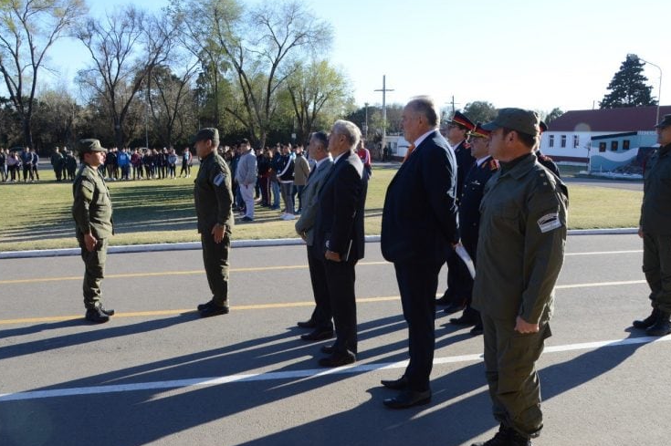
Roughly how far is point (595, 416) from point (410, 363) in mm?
1322

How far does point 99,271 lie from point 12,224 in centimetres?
1156

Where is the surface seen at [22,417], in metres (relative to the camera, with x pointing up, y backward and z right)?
(-1.36, -3.97, -2.19)

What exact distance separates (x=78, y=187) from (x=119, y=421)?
2.99m

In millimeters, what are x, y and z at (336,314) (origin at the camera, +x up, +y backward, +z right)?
(-791, -4893, 8)

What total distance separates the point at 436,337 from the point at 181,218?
40.3ft

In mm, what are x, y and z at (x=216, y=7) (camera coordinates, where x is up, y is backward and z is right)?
(18465, -48343, -10167)

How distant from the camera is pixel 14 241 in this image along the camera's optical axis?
12.9 m

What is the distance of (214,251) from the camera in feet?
20.7

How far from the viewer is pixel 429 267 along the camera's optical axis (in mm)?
4044

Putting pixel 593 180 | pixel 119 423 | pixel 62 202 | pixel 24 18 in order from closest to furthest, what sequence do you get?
pixel 119 423
pixel 62 202
pixel 593 180
pixel 24 18

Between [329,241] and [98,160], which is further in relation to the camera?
[98,160]

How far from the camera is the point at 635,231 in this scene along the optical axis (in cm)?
1209

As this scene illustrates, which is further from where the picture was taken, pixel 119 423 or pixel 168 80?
pixel 168 80

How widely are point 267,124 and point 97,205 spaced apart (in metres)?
51.4

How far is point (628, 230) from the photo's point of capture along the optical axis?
12.0 metres

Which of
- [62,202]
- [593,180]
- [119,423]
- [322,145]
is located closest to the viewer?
[119,423]

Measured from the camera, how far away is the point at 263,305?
6.67 m

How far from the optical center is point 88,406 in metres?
4.14

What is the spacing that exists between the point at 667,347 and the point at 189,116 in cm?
6631

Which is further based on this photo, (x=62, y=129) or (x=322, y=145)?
(x=62, y=129)

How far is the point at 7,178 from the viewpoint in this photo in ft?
116

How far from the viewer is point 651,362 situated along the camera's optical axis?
4867mm
